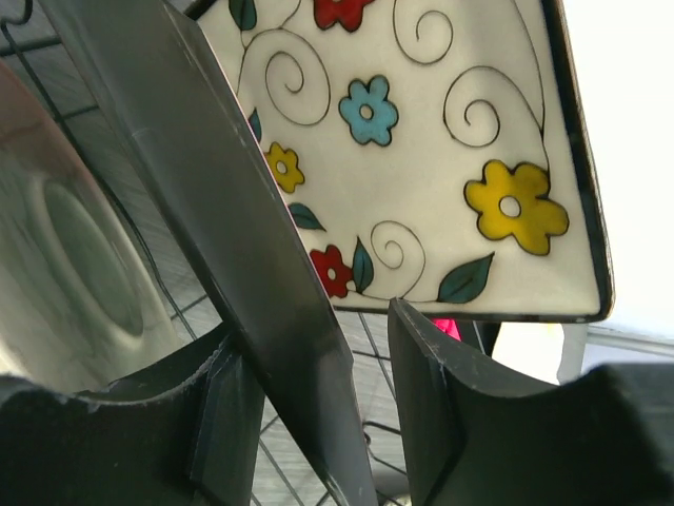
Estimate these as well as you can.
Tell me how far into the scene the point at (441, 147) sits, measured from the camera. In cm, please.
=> 19.0 cm
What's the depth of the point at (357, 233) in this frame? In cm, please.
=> 25.4 cm
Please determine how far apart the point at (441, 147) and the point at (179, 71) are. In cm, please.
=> 12.6 cm
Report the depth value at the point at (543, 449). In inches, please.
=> 1.8 in
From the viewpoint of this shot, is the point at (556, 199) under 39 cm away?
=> yes
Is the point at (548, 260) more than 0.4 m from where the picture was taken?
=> no
